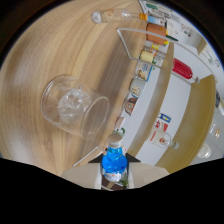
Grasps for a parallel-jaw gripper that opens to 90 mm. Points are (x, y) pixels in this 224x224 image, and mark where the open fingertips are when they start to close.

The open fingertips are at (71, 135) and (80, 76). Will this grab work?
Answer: Yes

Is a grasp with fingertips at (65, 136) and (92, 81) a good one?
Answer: Yes

